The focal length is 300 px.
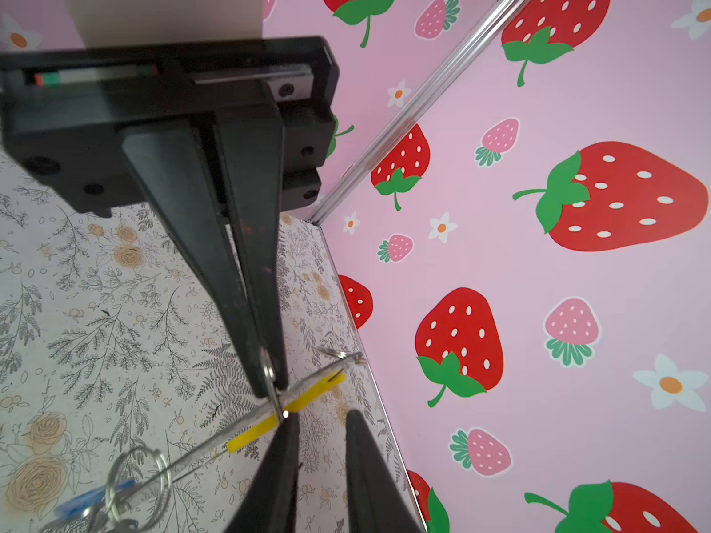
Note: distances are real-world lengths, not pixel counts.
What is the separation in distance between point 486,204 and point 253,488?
2.149ft

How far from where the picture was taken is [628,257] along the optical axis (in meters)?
0.488

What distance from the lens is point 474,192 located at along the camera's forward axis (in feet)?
2.144

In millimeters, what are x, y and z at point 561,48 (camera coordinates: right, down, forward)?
(382, -385, 602)

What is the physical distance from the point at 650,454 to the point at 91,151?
0.631m

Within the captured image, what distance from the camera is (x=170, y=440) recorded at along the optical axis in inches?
12.89

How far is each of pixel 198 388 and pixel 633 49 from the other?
83.1 cm

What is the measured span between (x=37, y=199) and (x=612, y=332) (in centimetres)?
82.7

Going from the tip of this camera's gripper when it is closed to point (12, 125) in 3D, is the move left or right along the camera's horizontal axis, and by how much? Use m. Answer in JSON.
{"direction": "left", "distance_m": 0.080}

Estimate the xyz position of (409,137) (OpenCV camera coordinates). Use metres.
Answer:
(0.133, -0.312, 0.786)

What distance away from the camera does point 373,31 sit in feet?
1.995

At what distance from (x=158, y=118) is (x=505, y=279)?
60.2cm

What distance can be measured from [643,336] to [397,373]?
0.392 metres

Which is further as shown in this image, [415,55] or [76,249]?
[415,55]

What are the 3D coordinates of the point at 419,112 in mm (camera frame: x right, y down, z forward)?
(156, -364, 769)

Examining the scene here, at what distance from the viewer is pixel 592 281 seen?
50.8 centimetres

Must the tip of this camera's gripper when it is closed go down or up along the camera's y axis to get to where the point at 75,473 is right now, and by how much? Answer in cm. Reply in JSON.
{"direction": "down", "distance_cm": 13.5}

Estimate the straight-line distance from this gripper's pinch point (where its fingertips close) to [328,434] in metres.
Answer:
0.459

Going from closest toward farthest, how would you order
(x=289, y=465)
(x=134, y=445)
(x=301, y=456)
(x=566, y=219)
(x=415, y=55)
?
(x=289, y=465), (x=134, y=445), (x=301, y=456), (x=566, y=219), (x=415, y=55)

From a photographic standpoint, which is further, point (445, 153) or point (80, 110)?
point (445, 153)

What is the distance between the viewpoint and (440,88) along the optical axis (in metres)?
0.739

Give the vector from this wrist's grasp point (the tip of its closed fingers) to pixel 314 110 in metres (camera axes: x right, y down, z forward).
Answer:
(-0.006, -0.110, 0.029)

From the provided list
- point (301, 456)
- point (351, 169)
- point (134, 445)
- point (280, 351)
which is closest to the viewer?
point (280, 351)

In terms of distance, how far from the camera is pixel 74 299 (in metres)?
0.328

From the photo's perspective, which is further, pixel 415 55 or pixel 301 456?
pixel 415 55

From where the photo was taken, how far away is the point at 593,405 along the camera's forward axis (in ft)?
1.568

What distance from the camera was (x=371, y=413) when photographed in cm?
60.4
